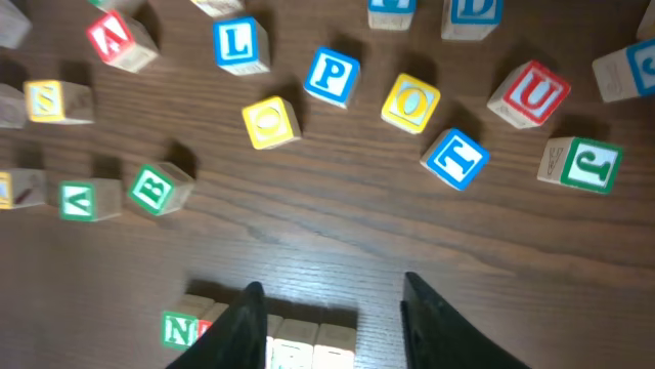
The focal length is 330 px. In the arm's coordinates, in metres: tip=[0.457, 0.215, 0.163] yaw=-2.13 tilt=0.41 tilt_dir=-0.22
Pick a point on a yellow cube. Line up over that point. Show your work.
Yellow cube: at (412, 100)
Going straight down, the gripper lands at: (355, 219)
Gap right in the image: about 0.038 m
Gap up in the image: about 0.084 m
Image right, in the arm's axes = (cos(yaw), sin(yaw)) = (cos(-2.13), sin(-2.13)) = (-0.531, -0.848)
Image up, in the arm's axes = (-sin(yaw), cos(yaw)) = (0.848, -0.531)
Move = gap right * image right + gap up * image up = 0.038 * (-0.531, -0.848) + 0.084 * (0.848, -0.531) = (0.051, -0.077) m
Goal = tip + move = (0.457, 0.215) + (0.051, -0.077) = (0.508, 0.138) m
Length of the move = sqrt(0.051^2 + (-0.077)^2) = 0.092 m
Lined up already (within 0.02 m)? 0.092 >= 0.02, so no
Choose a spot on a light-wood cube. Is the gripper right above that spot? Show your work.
Light-wood cube: at (24, 183)
Going straight down, the gripper lands at: (355, 219)
Gap right in the image: about -0.277 m
Gap up in the image: about 0.024 m
Image right, in the arm's axes = (cos(yaw), sin(yaw)) = (cos(-2.13), sin(-2.13)) = (-0.531, -0.848)
Image up, in the arm's axes = (-sin(yaw), cos(yaw)) = (0.848, -0.531)
Move = gap right * image right + gap up * image up = -0.277 * (-0.531, -0.848) + 0.024 * (0.848, -0.531) = (0.167, 0.222) m
Goal = tip + move = (0.457, 0.215) + (0.167, 0.222) = (0.624, 0.437) m
Length of the move = sqrt(0.167^2 + 0.222^2) = 0.278 m
Lined up (within 0.02 m)? 0.278 >= 0.02, so no
